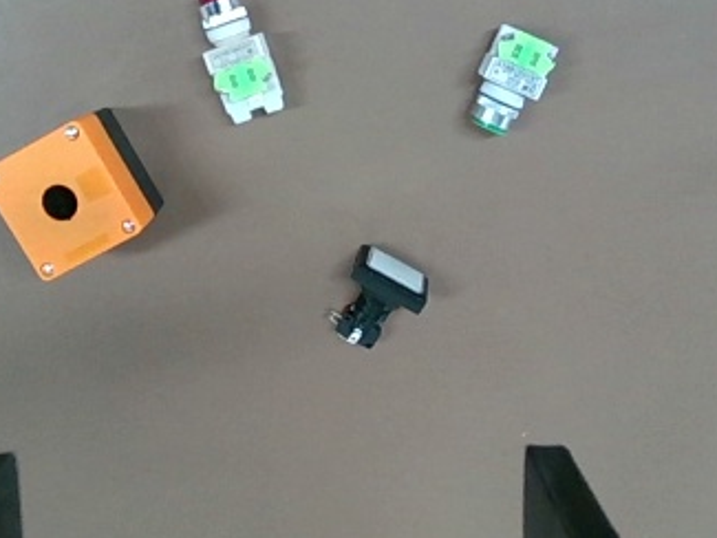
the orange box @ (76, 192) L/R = left
